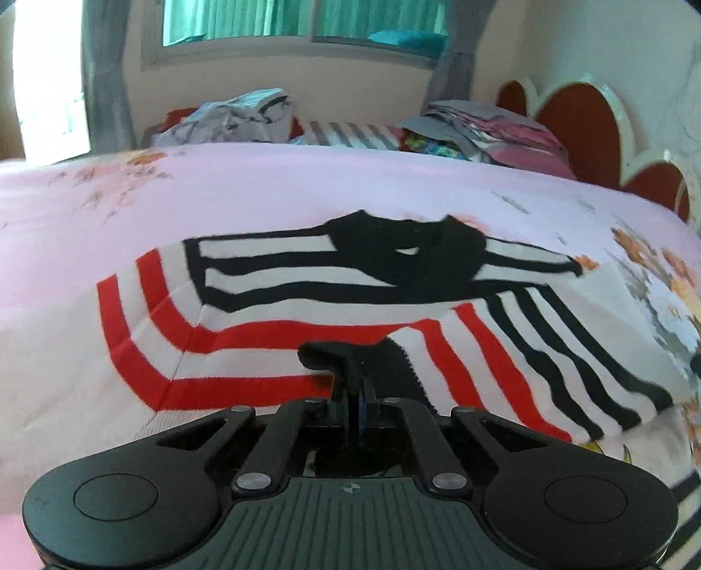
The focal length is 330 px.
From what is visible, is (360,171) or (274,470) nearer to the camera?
(274,470)

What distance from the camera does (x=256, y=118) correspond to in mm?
1170

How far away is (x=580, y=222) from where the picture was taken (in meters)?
0.438

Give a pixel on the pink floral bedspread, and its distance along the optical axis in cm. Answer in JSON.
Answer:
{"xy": [263, 188], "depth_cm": 35.1}

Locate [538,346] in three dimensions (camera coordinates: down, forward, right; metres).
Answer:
(0.044, 0.219, 0.141)

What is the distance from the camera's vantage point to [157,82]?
1287mm

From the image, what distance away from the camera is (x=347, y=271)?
0.859ft

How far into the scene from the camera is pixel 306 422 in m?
0.091

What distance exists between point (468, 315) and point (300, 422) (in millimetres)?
182

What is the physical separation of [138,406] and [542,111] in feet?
6.238

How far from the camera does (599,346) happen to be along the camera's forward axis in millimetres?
221

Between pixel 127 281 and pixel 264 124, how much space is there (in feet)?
3.860

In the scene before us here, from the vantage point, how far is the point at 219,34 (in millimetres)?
1345

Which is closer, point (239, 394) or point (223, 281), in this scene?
point (239, 394)

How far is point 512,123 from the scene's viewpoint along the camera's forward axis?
1.002 meters

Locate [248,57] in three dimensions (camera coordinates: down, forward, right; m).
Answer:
(-1.166, 1.355, -0.519)

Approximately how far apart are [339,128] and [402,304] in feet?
5.122

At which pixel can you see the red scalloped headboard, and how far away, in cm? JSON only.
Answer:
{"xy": [575, 117], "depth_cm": 114.5}

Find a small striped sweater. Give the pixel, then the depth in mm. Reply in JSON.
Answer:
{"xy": [308, 300], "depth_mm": 231}

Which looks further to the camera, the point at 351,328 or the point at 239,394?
the point at 351,328
